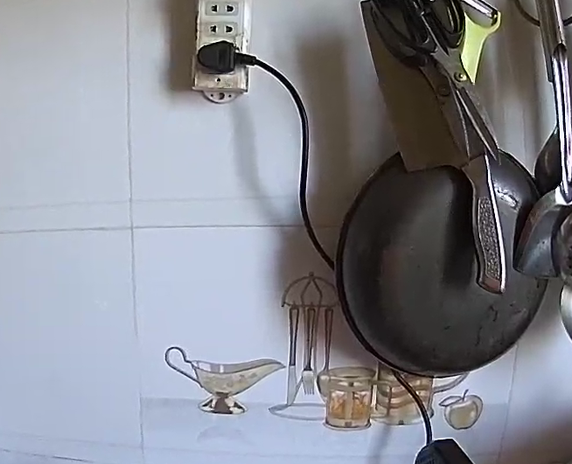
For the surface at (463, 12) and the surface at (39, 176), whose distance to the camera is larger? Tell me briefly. The surface at (39, 176), I'd say.
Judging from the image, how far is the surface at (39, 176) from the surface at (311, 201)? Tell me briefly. About 312 mm apart.
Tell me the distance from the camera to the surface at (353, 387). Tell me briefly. The camera is 587 mm from the surface at (353, 387).
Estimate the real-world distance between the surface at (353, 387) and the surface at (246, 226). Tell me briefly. Just about 215 mm.
